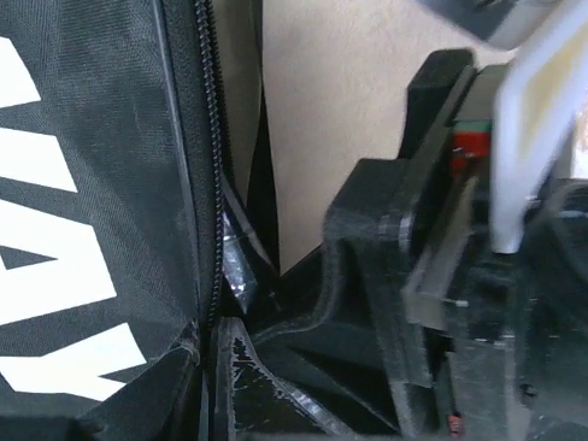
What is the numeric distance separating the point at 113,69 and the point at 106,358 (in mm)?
114

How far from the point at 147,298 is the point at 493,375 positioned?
0.137 m

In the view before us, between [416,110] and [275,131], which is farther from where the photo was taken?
[275,131]

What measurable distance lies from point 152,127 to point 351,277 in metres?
0.095

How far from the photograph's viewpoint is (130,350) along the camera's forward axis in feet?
0.669

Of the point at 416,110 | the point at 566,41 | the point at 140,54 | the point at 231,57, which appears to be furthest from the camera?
the point at 231,57

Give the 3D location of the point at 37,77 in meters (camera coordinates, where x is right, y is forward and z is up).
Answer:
(-0.084, 0.164, 0.047)

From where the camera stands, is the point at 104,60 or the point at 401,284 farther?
the point at 104,60

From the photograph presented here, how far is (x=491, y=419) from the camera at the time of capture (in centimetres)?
11.1

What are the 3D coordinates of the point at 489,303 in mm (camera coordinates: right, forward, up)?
(33, 90, -14)

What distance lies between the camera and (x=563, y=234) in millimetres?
103

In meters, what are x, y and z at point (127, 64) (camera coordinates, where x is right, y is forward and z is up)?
(-0.053, 0.162, 0.050)

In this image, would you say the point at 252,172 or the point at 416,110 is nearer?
the point at 416,110

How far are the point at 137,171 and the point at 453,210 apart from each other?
0.376ft

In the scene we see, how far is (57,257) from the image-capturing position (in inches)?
7.37

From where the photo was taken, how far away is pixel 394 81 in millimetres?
203

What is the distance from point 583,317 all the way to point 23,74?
0.556 ft

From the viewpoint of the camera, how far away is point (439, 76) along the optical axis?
12.9 cm

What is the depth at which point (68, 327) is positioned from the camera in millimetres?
197

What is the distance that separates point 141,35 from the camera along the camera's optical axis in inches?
6.23

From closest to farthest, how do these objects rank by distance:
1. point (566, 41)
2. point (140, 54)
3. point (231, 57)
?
1. point (566, 41)
2. point (140, 54)
3. point (231, 57)

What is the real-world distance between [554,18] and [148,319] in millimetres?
169

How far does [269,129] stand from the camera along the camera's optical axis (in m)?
0.198
